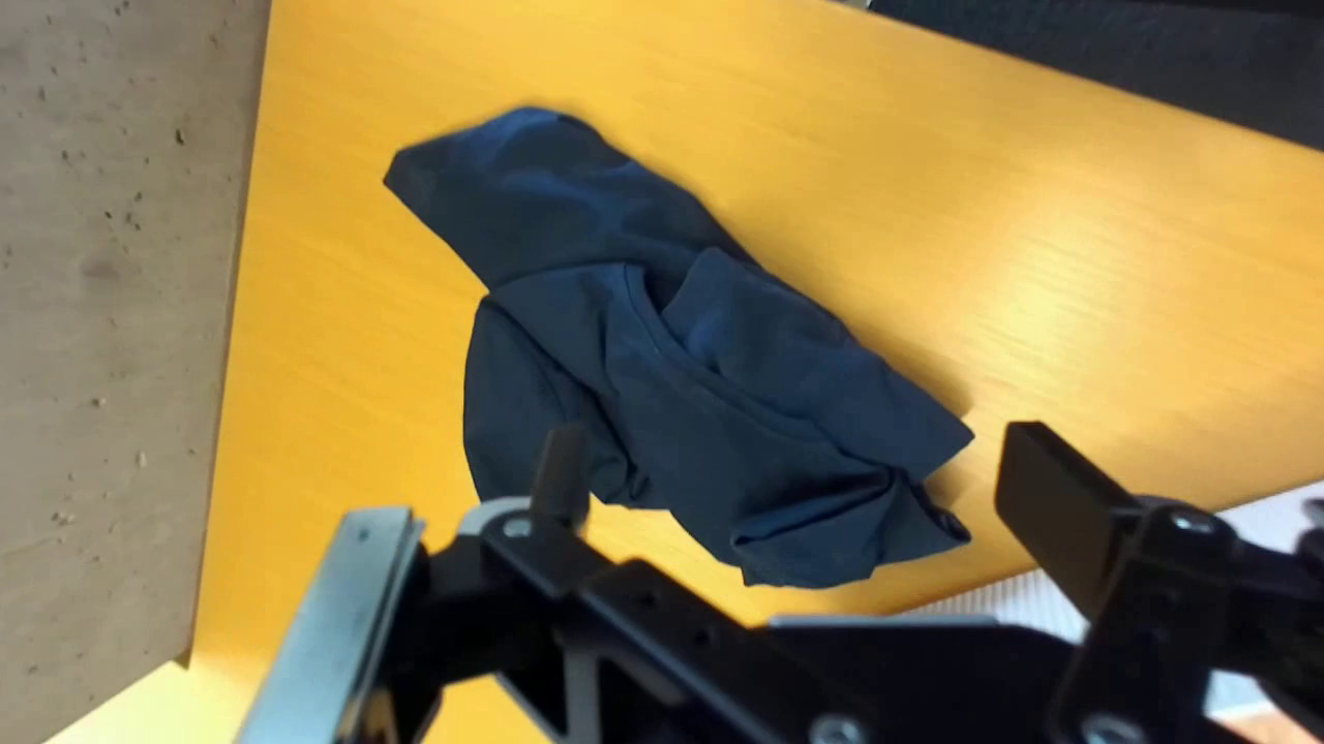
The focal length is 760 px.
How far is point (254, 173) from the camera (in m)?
0.600
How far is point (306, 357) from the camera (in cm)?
62.6
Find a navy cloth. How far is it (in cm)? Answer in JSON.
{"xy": [672, 362], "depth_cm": 43.8}
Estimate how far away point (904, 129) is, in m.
0.421
